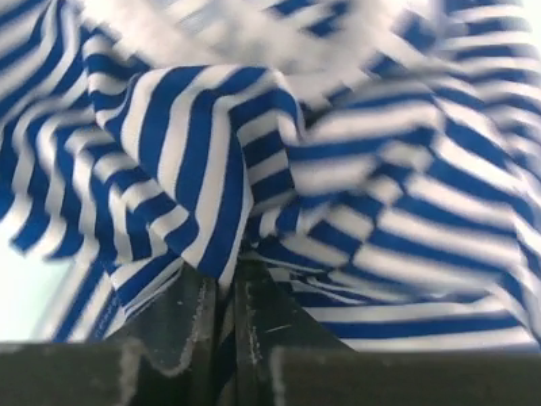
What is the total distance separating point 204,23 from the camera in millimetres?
139

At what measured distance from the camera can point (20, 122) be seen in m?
0.137

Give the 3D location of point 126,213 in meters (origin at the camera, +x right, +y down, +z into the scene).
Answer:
(-0.035, 0.002, 0.126)

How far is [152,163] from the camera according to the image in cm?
12.4

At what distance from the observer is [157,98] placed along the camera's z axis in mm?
125

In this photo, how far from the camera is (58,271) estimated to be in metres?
0.170

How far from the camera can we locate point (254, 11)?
14.4 centimetres

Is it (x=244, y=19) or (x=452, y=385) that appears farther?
(x=244, y=19)

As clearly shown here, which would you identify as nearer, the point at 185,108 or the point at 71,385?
the point at 71,385

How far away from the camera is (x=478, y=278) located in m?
0.149

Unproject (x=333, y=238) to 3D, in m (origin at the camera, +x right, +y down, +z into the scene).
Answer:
(0.016, 0.009, 0.139)

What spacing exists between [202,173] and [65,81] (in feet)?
0.168

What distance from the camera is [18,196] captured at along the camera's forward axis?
13.2 cm

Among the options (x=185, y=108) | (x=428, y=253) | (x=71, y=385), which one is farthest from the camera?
(x=428, y=253)

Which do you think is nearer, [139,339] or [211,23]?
[139,339]

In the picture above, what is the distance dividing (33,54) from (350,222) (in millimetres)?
98

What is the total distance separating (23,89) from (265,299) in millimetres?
91

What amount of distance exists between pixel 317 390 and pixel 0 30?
14.0 centimetres

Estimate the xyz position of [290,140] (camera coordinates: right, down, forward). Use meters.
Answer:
(0.005, -0.016, 0.132)

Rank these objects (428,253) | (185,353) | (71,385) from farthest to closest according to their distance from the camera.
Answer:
1. (428,253)
2. (185,353)
3. (71,385)

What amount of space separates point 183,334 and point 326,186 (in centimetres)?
6.5

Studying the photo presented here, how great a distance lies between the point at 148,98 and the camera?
12.5 centimetres
